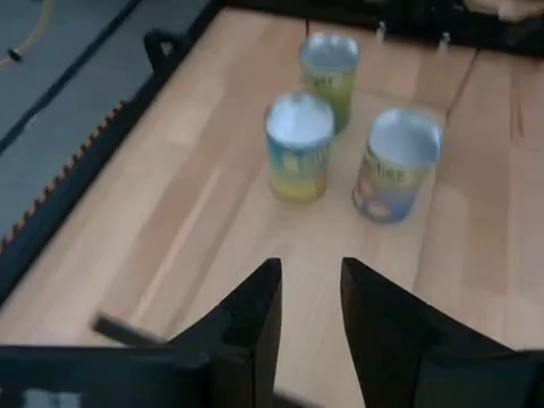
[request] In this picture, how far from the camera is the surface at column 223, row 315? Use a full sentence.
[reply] The photo places the surface at column 223, row 315 at a depth of 0.069 metres.
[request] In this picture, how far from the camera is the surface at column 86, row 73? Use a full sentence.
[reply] The photo places the surface at column 86, row 73 at a depth of 2.046 metres.
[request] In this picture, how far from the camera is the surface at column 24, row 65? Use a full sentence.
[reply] The photo places the surface at column 24, row 65 at a depth of 2.108 metres.
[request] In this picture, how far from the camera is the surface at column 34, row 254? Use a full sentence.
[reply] The photo places the surface at column 34, row 254 at a depth of 0.443 metres.
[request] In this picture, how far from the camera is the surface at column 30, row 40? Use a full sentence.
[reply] The photo places the surface at column 30, row 40 at a depth of 2.239 metres.
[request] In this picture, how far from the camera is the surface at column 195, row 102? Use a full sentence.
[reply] The photo places the surface at column 195, row 102 at a depth of 0.583 metres.
